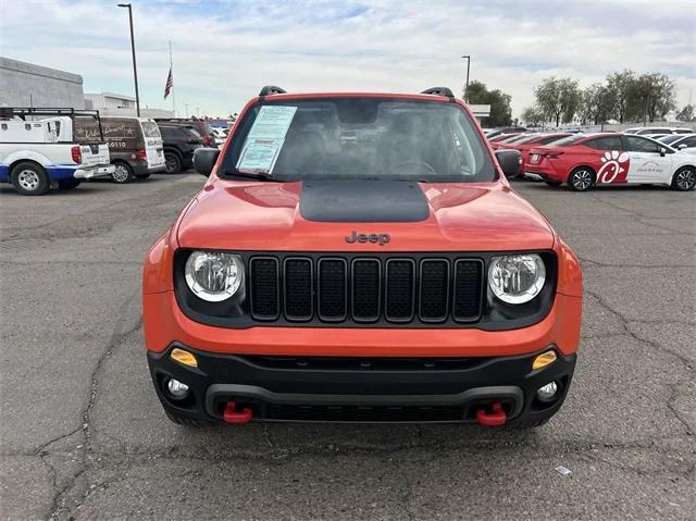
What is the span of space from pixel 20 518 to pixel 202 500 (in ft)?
2.57

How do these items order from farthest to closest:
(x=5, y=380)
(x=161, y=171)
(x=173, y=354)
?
(x=161, y=171) → (x=5, y=380) → (x=173, y=354)

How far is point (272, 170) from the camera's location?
3.35 metres

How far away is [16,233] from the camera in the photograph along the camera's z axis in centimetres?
859

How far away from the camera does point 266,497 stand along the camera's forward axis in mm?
2484

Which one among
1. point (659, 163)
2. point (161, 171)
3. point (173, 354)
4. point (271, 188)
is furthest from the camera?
point (161, 171)

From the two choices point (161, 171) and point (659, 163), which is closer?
point (659, 163)

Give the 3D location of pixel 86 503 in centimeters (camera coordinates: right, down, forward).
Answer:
(-119, 110, 244)

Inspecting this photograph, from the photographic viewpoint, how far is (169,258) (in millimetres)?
2320

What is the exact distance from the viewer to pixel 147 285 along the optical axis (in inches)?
93.6

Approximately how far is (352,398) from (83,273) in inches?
199

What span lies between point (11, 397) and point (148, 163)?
1359cm

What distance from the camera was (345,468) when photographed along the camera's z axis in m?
2.70

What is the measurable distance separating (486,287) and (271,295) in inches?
35.9

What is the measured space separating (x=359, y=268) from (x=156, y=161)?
1565 cm

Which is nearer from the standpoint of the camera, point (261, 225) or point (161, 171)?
point (261, 225)

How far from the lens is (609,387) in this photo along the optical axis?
3516mm

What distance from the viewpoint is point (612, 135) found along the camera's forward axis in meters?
14.6

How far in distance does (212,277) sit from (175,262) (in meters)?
0.17

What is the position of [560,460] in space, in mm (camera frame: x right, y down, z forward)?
(1095, 1031, 2760)

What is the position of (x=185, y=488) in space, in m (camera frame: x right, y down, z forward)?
(-0.77, 1.08, 2.53)

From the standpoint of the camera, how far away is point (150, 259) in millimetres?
2475

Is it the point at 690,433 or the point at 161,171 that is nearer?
the point at 690,433
